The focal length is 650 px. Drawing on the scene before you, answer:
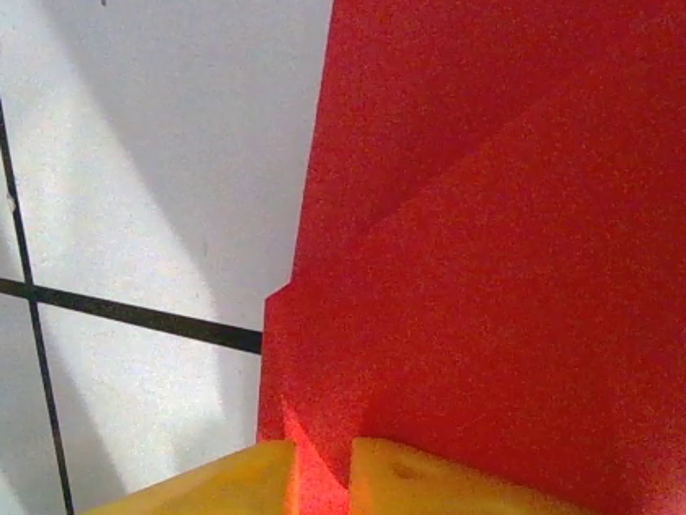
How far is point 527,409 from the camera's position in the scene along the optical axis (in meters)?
0.073

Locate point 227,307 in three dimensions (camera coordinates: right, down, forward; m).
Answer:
(-0.019, 0.008, 0.105)

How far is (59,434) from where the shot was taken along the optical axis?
0.152m

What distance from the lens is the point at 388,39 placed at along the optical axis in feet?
0.242

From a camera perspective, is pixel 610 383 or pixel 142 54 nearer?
pixel 610 383

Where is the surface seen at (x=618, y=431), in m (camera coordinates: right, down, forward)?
(0.028, 0.018, 0.068)

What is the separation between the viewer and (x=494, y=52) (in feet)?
0.220

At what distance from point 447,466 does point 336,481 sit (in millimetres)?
23

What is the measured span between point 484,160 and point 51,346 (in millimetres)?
115

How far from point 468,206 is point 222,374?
56 millimetres

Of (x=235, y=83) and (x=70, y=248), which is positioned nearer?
(x=235, y=83)

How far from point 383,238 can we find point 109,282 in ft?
0.220

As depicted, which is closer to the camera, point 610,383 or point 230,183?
point 610,383

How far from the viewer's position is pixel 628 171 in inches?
2.46

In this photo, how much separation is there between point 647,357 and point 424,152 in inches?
1.25

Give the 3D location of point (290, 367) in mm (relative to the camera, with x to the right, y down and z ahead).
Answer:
(-8, 16, 94)

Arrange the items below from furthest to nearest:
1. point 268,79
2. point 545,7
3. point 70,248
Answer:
1. point 70,248
2. point 268,79
3. point 545,7

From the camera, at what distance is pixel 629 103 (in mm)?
61

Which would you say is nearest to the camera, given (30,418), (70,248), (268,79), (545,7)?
(545,7)

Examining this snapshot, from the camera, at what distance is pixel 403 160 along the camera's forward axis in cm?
7.6

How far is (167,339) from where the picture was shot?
11.7 cm

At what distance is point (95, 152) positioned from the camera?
0.117 metres

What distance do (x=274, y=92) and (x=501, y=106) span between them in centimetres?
3.4
